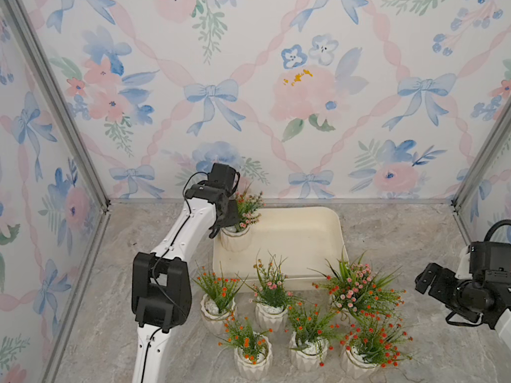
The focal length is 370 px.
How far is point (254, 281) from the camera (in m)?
0.90
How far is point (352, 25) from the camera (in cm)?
85.9
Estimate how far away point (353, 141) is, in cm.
109.5
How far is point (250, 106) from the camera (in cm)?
101.6
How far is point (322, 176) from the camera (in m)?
1.20
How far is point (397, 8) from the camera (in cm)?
83.4
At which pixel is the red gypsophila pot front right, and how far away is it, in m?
(375, 340), 0.775 m
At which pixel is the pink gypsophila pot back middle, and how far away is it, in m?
(270, 295), 0.884 m
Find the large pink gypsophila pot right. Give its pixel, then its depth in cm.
(354, 288), 85.1 cm
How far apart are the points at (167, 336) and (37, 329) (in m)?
0.48
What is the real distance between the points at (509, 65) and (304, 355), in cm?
86.8
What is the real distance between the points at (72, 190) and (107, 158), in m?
0.14
